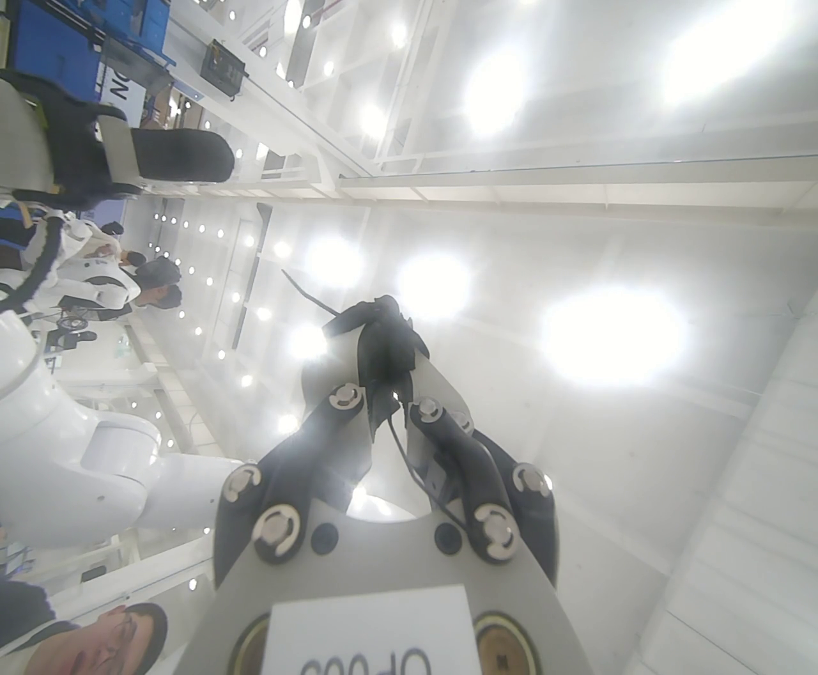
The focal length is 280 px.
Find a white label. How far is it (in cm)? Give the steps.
Position in the image: (422, 631)
Endpoints: (269, 630), (473, 630)
Apparent size = 473 - 269 = 204 px
Actual size ≈ 3.6 cm
Distance = focal length · actual size / apparent size = 280 · 3.6 / 204 = 4.9 cm
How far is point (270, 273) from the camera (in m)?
6.644
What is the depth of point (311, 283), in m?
6.315
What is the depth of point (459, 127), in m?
4.282
